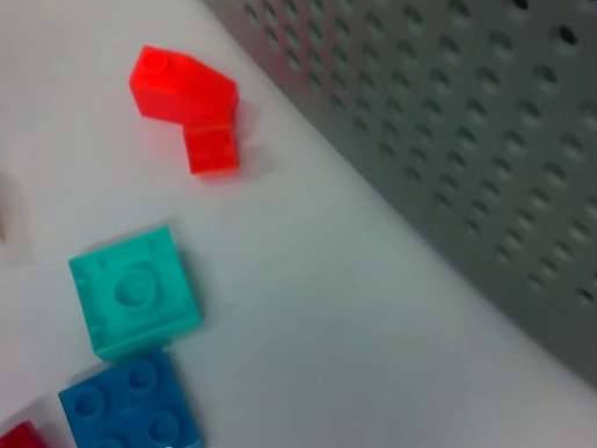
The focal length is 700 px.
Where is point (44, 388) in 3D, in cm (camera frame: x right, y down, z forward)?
(-7.5, 4.9, 20.7)

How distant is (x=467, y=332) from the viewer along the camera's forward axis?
0.211 metres

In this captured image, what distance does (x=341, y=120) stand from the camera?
0.209m

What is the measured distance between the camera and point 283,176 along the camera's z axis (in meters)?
0.235

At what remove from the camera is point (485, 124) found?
5.96 inches

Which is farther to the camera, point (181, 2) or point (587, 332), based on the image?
point (181, 2)

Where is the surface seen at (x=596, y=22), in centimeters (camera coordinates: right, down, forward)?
(4.6, -3.1, 11.2)

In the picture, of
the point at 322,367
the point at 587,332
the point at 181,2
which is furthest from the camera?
the point at 181,2

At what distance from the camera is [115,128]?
0.804 ft

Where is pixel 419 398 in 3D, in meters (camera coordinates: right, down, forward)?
(0.035, 0.051, 0.203)

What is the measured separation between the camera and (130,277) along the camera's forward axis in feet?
0.690

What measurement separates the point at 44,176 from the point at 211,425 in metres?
0.102

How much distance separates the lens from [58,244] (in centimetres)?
22.7

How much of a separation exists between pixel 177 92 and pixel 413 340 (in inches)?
4.33

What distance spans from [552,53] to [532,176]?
34mm

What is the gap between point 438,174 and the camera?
181 mm

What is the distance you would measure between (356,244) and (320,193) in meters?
0.022

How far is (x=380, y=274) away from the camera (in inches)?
8.65

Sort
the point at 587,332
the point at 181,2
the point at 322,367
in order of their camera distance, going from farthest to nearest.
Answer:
the point at 181,2 > the point at 322,367 > the point at 587,332

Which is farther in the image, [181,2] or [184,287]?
[181,2]

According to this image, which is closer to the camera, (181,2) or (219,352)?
(219,352)

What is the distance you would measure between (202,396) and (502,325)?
9.2 centimetres

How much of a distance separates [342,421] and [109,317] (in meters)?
0.074
